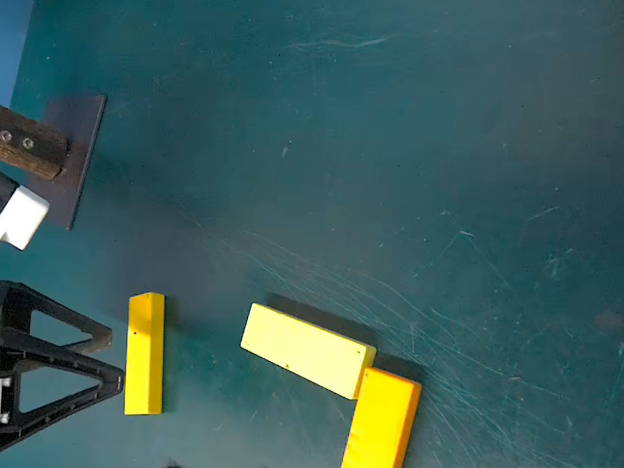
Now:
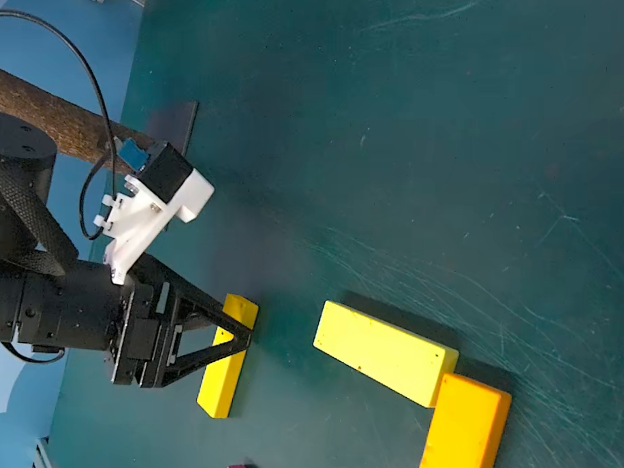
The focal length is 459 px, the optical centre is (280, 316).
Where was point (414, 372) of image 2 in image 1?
[338, 368]
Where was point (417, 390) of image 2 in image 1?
[341, 384]
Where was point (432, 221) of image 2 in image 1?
[350, 231]
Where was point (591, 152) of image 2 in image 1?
[481, 179]
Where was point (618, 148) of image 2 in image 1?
[501, 178]
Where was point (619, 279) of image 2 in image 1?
[503, 285]
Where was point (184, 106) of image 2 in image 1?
[90, 99]
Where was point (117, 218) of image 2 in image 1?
moved
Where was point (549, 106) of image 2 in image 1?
[447, 137]
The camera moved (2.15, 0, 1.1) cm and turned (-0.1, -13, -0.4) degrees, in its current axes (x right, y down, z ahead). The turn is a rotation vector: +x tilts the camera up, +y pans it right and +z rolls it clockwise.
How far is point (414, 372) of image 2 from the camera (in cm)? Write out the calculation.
In image 1: (338, 368)
Lens distortion: small
Corrected for the turn = (338, 368) rotated by (0.1, 13, 0.4) degrees = (448, 371)
Parallax in x = 448 - 414 = 34 px
Pixels from centre = 448 - 280 = 168 px
Depth = (focal length * move right - pixels from centre * move ahead) / parallax = (459 * 2.15 - 168 * 1.1) / 34 = (986.85 - 184.8) / 34 = 802.05 / 34 = 23.6 cm
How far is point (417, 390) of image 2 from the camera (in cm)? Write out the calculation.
In image 1: (341, 384)
Lens distortion: small
Corrected for the turn = (341, 384) rotated by (0.1, 13, 0.4) degrees = (452, 388)
Parallax in x = 452 - 417 = 35 px
Pixels from centre = 452 - 280 = 172 px
Depth = (focal length * move right - pixels from centre * move ahead) / parallax = (459 * 2.15 - 172 * 1.1) / 35 = (986.85 - 189.2) / 35 = 797.65 / 35 = 22.8 cm
